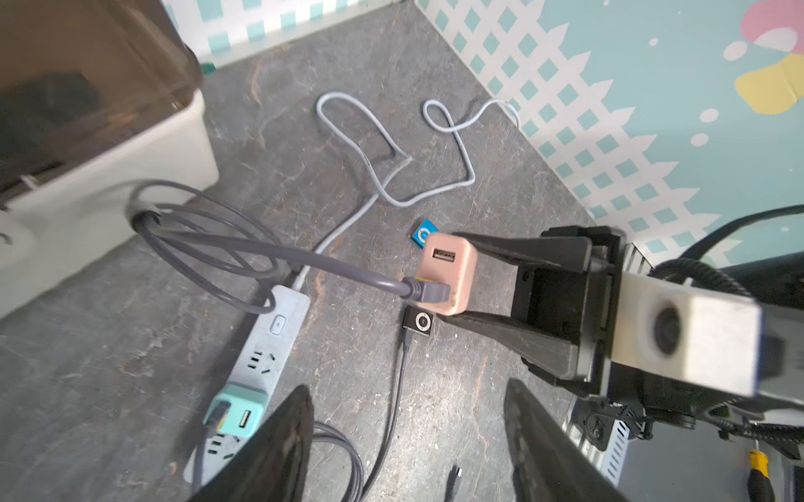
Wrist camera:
Operator: What side-to-side motion aligns the claw with the teal charger at (247, 400)?
Robot: Left 135 millimeters.
Operator: Tell me how far the end effector's fingertips are from the power strip at (258, 368).
Robot: Approximately 252 millimeters.
Operator: Approach-axis distance from fingertips to the teal charger at (247, 400), please.
Robot: Approximately 94 millimeters.
